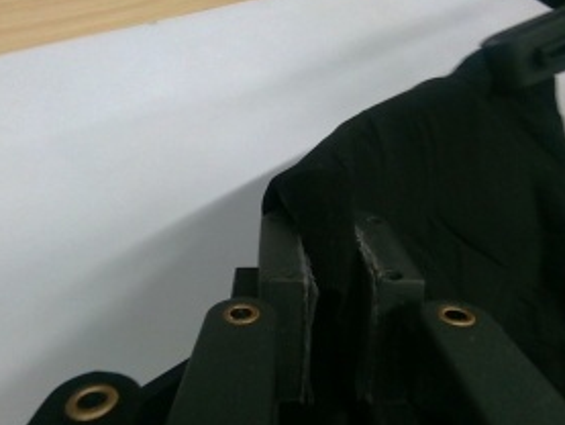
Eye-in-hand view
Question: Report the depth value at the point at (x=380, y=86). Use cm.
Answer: About 27.0 centimetres

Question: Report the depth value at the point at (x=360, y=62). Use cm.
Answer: About 28.3 centimetres

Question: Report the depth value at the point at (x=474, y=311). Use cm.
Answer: About 7.2 centimetres

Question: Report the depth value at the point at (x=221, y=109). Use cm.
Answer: About 22.0 centimetres

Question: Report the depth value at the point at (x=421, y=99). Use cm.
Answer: About 21.1 centimetres

